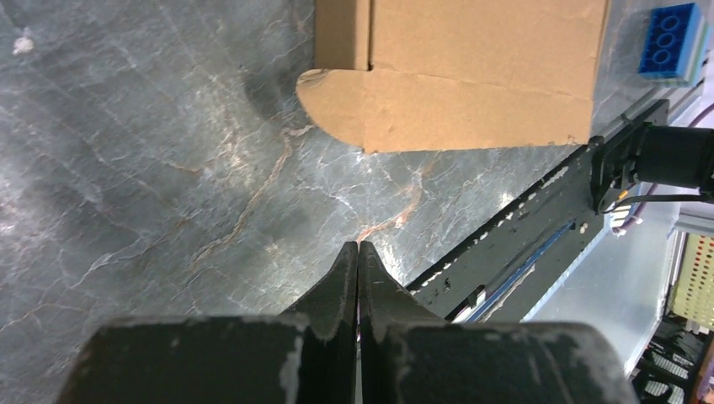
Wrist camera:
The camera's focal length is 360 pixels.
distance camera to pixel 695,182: 35.9 centimetres
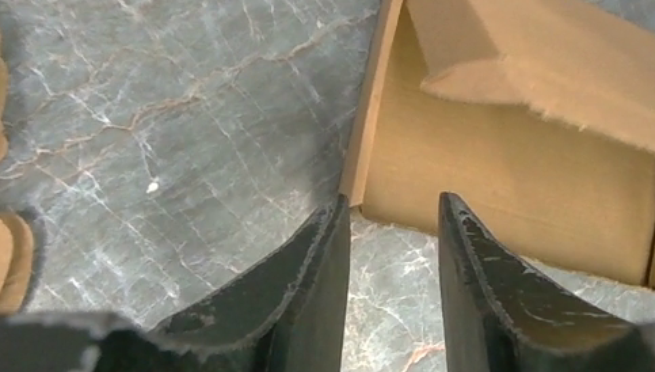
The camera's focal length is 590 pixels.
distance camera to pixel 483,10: 19.5 centimetres
